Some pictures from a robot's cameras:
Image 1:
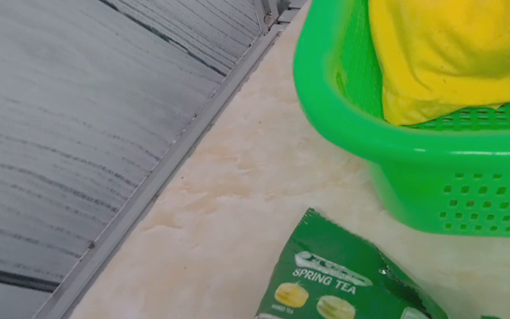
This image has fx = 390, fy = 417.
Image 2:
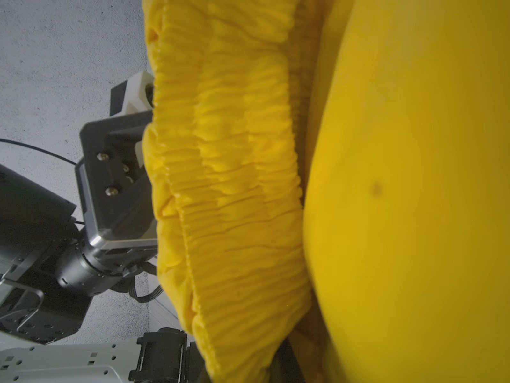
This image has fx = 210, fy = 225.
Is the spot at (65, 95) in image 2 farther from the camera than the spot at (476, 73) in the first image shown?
yes

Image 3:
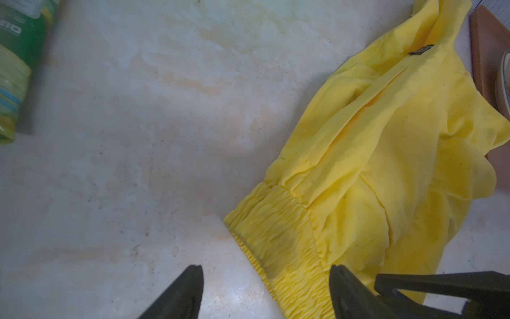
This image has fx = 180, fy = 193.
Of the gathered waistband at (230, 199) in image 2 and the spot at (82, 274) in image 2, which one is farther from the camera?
the spot at (82, 274) in image 2

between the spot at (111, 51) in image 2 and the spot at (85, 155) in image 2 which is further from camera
the spot at (111, 51) in image 2

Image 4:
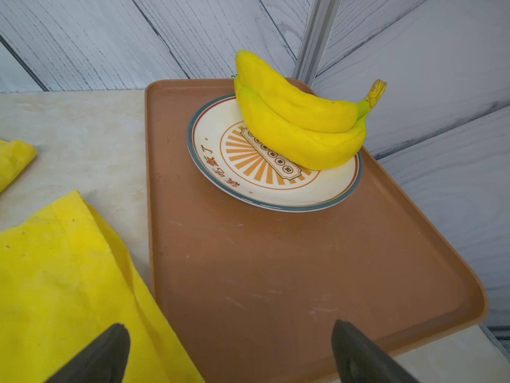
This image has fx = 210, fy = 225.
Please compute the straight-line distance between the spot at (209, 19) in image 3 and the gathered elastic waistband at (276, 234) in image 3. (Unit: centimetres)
19cm

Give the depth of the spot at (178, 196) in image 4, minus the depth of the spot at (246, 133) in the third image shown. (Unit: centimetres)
3cm

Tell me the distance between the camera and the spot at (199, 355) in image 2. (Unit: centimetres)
7cm

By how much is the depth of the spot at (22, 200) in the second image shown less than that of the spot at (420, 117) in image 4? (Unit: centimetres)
14cm

